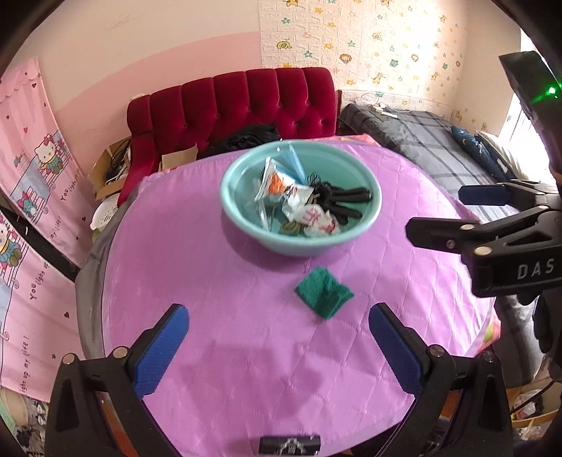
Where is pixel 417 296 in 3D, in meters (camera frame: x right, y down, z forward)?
(0.242, 0.092, 0.308)

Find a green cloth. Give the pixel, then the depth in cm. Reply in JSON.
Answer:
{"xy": [324, 293], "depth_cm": 32.3}

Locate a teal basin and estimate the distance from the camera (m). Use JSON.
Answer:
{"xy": [372, 214], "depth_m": 0.295}

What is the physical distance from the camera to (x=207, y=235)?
0.397m

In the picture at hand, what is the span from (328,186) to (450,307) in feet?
1.064

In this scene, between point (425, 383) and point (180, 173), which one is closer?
point (425, 383)

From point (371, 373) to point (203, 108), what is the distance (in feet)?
4.180

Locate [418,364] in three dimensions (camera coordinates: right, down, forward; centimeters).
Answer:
(5.3, 4.5, 5.9)

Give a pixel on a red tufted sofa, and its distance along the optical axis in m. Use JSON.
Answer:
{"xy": [232, 105], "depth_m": 0.990}

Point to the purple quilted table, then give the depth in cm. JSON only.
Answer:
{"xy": [197, 267], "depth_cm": 35.8}

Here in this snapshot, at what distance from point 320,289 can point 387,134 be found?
1.158m

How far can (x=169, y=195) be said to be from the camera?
0.458 metres

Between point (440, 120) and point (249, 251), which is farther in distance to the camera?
point (440, 120)

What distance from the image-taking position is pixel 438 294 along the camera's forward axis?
304 mm

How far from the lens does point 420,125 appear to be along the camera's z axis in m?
1.195

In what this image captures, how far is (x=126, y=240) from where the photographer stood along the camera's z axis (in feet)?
1.259

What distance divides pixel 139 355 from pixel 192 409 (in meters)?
0.260

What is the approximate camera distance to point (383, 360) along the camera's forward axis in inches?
10.31

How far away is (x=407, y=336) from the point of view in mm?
74

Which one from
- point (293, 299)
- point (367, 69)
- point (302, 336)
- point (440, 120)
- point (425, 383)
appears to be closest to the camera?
point (425, 383)

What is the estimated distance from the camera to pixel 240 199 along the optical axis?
0.370m
